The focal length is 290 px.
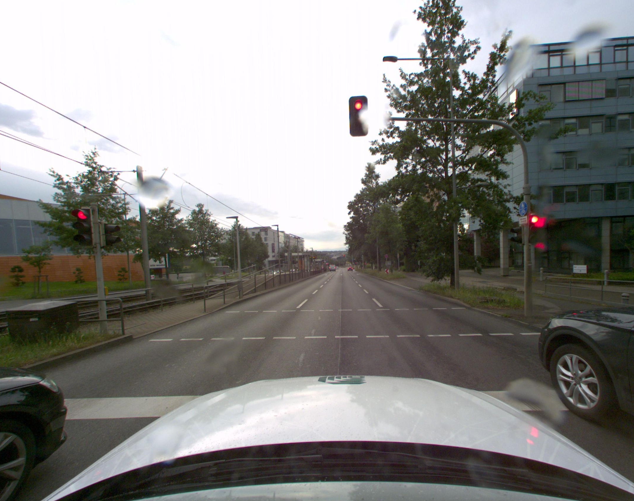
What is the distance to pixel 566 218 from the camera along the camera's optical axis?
96.5 ft

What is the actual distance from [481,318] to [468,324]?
1178 mm

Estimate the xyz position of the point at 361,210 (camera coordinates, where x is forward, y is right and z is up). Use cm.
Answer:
(4361, 696, 598)

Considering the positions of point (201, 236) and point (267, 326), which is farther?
point (201, 236)

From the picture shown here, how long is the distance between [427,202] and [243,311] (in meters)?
10.8

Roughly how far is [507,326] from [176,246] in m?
43.6

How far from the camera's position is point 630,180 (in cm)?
2669

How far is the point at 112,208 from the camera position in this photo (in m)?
32.7

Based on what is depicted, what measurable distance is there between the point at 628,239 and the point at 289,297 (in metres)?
35.9

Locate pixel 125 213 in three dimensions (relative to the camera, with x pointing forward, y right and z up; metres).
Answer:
(35.59, -22.37, 4.22)

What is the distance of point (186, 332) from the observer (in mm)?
7400

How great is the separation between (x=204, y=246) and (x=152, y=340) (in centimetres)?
4793

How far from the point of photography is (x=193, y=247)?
52.4 metres

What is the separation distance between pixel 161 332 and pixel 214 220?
167ft

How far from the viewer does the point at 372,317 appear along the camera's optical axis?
8.61m

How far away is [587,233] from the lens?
32040mm

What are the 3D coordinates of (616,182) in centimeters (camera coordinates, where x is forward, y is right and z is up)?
(2680, 2989, 668)

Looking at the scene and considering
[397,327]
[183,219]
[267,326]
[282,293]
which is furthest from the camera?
[183,219]

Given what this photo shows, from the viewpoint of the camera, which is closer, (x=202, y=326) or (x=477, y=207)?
(x=202, y=326)

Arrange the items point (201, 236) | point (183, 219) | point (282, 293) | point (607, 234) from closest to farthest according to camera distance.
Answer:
point (282, 293)
point (607, 234)
point (183, 219)
point (201, 236)

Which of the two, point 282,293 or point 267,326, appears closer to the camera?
point 267,326

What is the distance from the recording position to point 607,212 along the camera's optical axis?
2706 cm

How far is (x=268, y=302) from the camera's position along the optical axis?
13.5 metres
